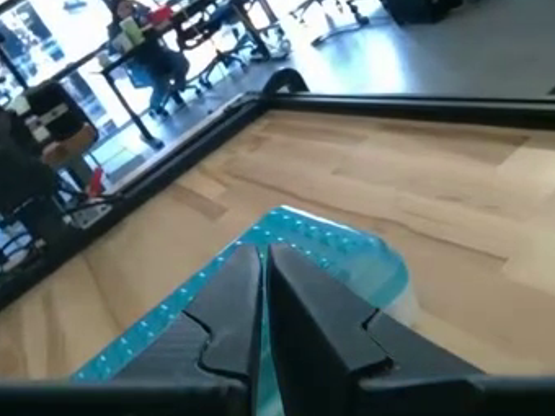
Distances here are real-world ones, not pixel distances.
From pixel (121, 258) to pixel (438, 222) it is 37.9 cm.
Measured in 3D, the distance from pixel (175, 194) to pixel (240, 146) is 11.4 cm.
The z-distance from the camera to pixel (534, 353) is 27.7 cm.
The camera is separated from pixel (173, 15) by 389.4 cm.
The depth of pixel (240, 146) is 73.4 cm.
